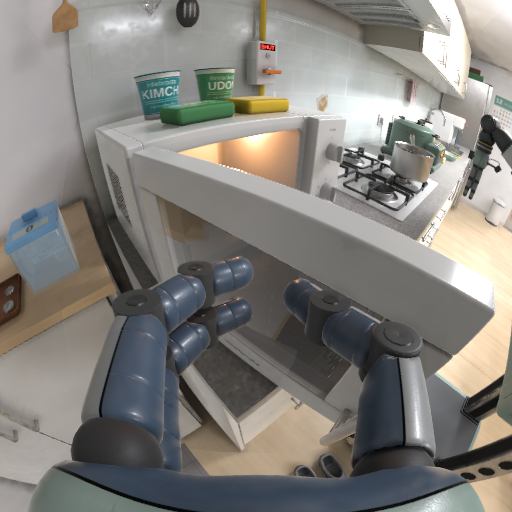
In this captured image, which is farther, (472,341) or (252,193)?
(472,341)

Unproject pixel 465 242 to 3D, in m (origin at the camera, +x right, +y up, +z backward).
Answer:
(2.393, 0.154, -2.160)

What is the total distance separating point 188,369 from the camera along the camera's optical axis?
472mm

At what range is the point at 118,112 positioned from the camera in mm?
494

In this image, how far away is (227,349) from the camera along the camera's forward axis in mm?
359

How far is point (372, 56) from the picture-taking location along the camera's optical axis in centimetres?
97.9

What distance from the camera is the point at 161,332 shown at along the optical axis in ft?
0.225

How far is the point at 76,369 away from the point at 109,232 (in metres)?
0.430

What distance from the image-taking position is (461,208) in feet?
9.274

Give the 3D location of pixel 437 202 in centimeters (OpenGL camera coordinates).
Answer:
(70.8, 20.9, -78.4)

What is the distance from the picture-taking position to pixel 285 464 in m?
0.841

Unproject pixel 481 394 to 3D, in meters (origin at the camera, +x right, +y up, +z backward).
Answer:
(0.979, -0.601, -0.650)

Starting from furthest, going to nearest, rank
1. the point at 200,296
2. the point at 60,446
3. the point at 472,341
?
the point at 472,341 > the point at 60,446 > the point at 200,296

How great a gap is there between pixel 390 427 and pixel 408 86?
2200mm

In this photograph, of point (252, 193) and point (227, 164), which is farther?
point (227, 164)

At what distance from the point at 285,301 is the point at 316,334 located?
0.082 feet

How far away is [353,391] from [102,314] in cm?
37.7

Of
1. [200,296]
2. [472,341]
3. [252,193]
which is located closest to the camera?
[200,296]

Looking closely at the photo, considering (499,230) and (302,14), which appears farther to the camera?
(499,230)

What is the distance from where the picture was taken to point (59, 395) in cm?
34.5

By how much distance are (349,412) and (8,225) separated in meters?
0.804

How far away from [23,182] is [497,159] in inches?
183.59

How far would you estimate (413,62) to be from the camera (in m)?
0.990
